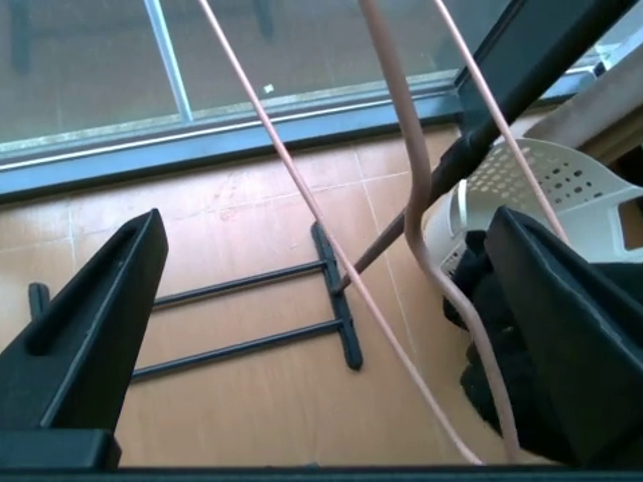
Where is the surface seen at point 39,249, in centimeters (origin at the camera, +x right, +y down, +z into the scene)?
(-75.9, 2.3, 112.4)

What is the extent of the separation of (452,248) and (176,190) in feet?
2.510

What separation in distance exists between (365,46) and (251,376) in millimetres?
893

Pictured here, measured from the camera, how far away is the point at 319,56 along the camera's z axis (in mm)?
1105

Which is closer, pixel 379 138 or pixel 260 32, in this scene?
pixel 260 32

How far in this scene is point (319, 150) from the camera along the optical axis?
4.396 feet

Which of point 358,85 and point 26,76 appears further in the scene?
point 358,85

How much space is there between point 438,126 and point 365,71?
1.101ft

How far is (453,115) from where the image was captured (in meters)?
1.384

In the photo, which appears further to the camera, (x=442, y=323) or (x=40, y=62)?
(x=442, y=323)

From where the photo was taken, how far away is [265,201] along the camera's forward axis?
125.8 cm

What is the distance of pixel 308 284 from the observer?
120.1 cm

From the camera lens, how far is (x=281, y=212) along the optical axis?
1.256 metres

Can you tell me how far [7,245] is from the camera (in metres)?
1.116

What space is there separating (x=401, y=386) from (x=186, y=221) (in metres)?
0.734

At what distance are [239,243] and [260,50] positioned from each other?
0.502m

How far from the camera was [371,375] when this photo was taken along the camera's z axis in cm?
115.0

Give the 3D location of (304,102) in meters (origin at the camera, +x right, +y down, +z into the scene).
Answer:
(-0.051, -0.411, 1.287)

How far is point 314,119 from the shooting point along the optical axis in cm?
131.3

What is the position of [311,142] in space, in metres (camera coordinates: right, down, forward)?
(-0.032, -0.297, 1.313)

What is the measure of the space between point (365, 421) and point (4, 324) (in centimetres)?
95.1
